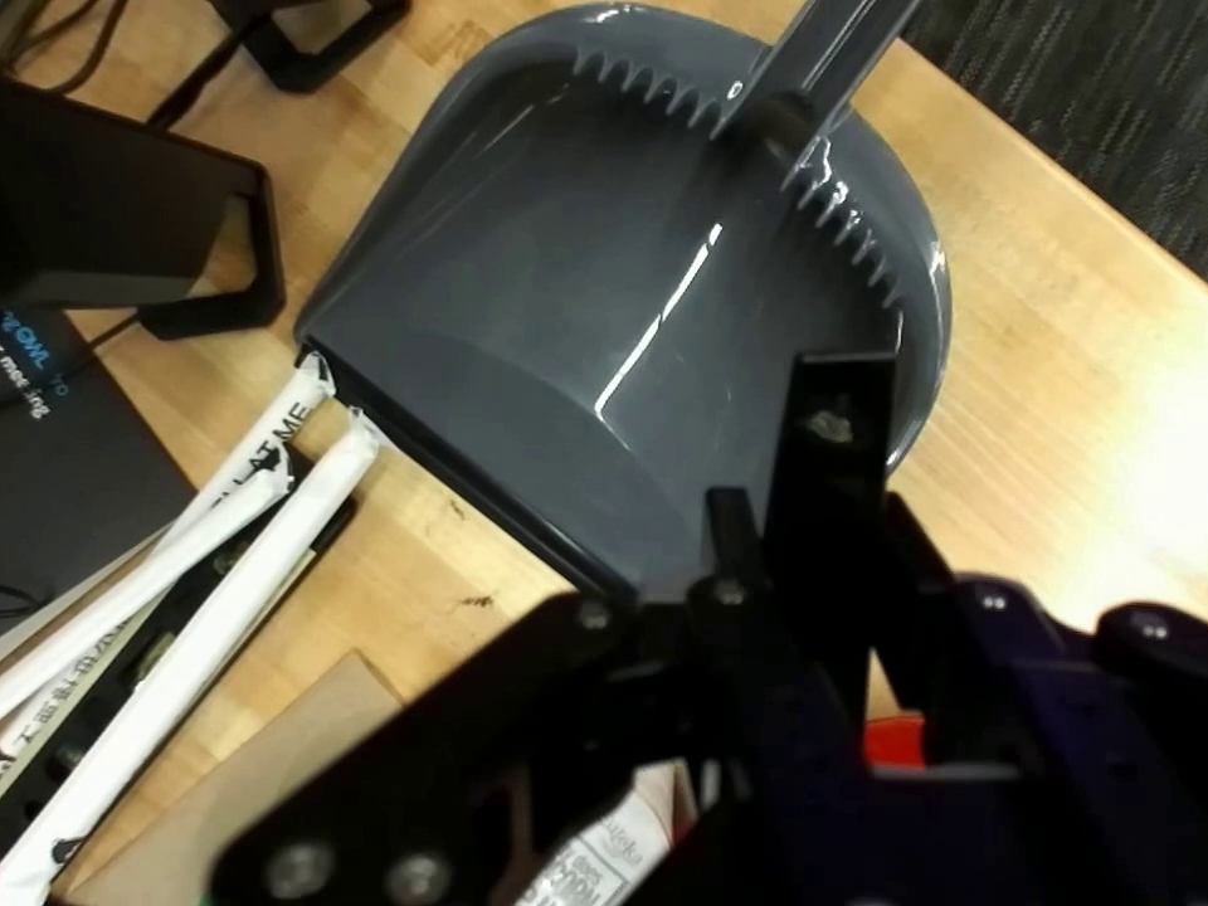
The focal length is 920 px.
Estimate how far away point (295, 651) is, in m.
0.396
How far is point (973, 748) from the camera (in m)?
0.112
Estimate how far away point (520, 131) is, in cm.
37.7
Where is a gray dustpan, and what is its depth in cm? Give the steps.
Location: (646, 228)
Endpoints: (308, 307), (949, 292)
Size in pixels = sqrt((949 - 308)^2 + (307 - 292)^2) = 641 px
Actual size: about 25.3 cm
Depth = focal length * actual size / size in pixels = 920 * 25.3 / 641 = 36.3 cm
